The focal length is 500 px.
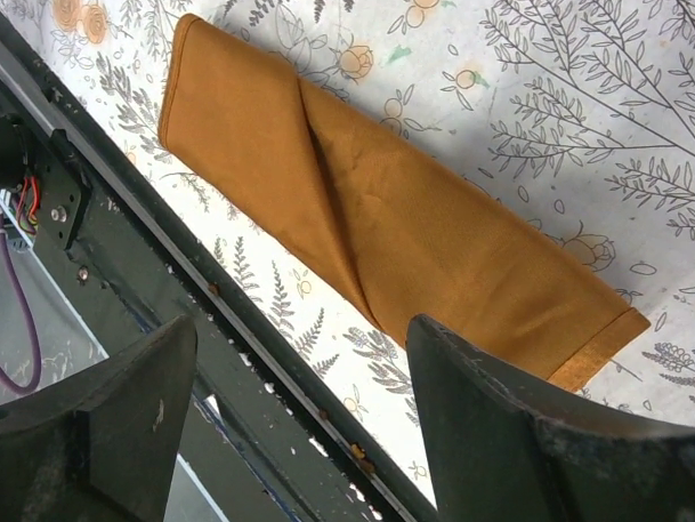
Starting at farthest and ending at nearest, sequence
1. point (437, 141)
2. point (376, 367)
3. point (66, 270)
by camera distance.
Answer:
point (66, 270) → point (376, 367) → point (437, 141)

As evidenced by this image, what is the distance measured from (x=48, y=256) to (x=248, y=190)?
0.894 feet

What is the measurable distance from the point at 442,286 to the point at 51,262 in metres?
0.37

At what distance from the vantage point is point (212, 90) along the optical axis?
0.27 meters

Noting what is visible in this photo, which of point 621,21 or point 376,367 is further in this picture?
point 376,367

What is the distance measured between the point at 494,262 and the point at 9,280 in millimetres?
500

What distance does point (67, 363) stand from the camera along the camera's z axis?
17.65 inches

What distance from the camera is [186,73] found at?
0.899ft

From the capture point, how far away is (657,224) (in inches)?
7.88

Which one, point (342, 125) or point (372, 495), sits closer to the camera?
point (342, 125)

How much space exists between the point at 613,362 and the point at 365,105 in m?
0.16

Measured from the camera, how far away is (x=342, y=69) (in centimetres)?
25.5

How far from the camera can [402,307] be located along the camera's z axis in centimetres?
24.4

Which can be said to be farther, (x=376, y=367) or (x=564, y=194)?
(x=376, y=367)

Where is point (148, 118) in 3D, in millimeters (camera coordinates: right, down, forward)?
(-140, -101, 337)

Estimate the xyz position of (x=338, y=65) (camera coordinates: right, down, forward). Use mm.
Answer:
(-5, -101, 256)

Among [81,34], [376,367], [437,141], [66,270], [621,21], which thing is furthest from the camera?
[66,270]

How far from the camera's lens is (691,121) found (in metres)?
0.19

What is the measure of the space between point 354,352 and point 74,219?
269 mm

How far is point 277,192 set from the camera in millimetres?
263

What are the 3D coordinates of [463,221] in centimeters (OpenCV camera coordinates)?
(4.9, -1.7, 21.8)

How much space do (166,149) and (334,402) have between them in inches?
7.44

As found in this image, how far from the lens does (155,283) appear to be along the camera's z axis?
361 millimetres
